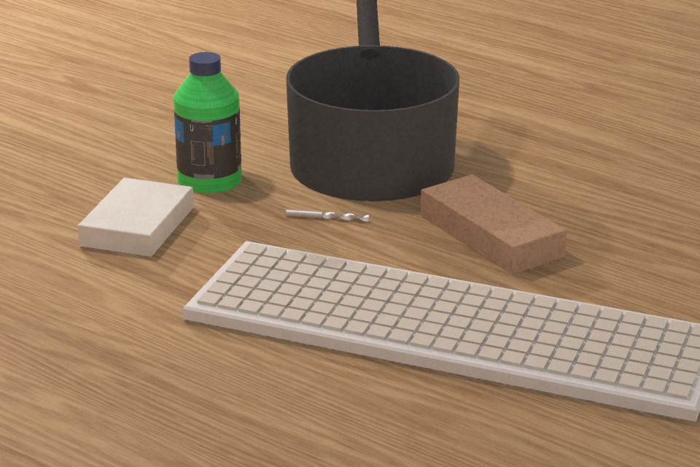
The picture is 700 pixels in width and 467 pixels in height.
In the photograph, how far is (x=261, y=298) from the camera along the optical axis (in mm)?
1458

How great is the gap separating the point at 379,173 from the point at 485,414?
1.240 feet

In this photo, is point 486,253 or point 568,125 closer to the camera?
point 486,253

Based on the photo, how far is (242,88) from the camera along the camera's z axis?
1.909 meters

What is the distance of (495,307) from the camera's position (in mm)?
1444

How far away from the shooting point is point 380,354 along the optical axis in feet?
4.589

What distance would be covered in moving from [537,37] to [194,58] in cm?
55.4

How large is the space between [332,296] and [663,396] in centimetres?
29.8

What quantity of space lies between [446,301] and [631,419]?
20.6 cm

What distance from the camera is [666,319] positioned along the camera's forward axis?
1.426 metres

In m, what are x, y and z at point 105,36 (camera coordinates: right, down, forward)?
(-0.291, -0.235, 2.052)

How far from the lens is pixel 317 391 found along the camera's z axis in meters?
1.360

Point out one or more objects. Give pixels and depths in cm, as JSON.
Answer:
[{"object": "bottle", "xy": [207, 128], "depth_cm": 164.4}, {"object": "pot", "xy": [372, 138], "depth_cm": 162.7}]

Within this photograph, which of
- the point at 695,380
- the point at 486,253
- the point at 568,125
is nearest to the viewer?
the point at 695,380

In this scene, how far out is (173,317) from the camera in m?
1.464

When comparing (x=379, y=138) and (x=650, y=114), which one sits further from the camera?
(x=650, y=114)

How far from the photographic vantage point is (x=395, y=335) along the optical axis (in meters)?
1.404

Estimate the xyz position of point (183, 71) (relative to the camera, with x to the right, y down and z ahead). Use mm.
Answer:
(-189, -184, 1954)
